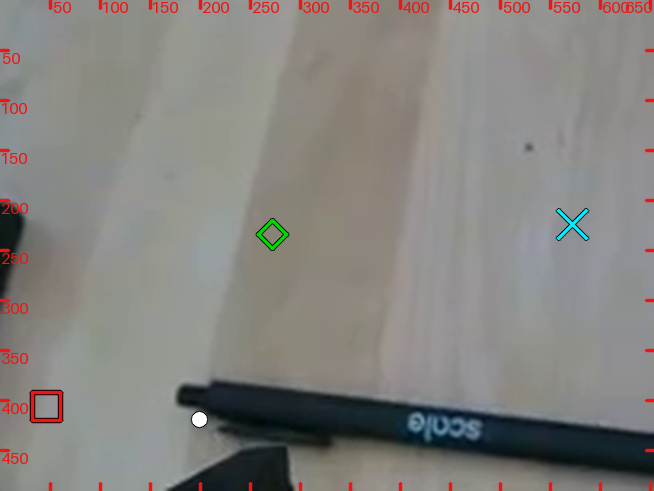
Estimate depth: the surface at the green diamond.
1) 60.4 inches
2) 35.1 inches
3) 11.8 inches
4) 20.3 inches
3)
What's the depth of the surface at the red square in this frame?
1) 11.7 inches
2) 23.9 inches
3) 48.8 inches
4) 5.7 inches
1)
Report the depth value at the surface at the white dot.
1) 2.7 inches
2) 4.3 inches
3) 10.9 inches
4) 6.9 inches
3)
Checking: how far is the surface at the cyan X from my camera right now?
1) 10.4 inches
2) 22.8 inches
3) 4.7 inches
1)
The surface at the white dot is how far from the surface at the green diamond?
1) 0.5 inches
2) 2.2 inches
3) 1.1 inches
2)
